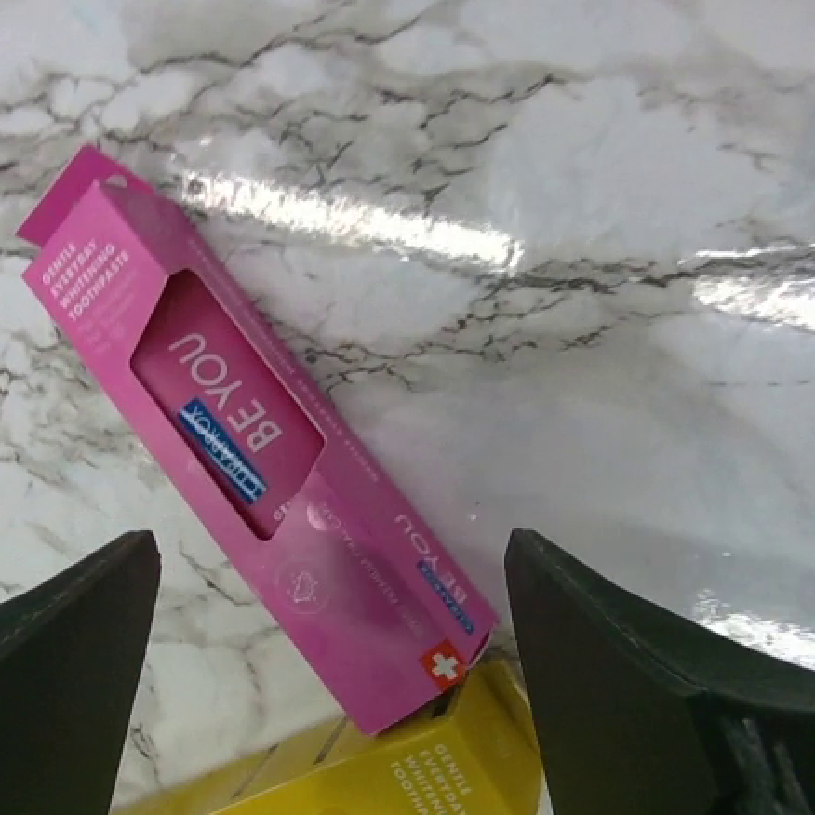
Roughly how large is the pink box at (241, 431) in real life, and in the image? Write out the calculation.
Physical span ≈ 17.0 cm
Opposite edges: (51, 188), (442, 690)
Span in the image = √((442 − 51)² + (690 − 188)²) = 636 px
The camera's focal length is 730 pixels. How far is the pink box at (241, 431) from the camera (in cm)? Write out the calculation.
Depth = focal length × physical span ÷ span in the image = 730 × 17.0 ÷ 636 = 19.5 cm
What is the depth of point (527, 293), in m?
0.189
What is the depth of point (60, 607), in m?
0.102
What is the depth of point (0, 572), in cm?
26.6
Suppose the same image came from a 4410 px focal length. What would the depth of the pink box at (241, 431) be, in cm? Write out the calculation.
Depth = focal length × physical span ÷ span in the image = 4410 × 17.0 ÷ 636 = 117.9 cm
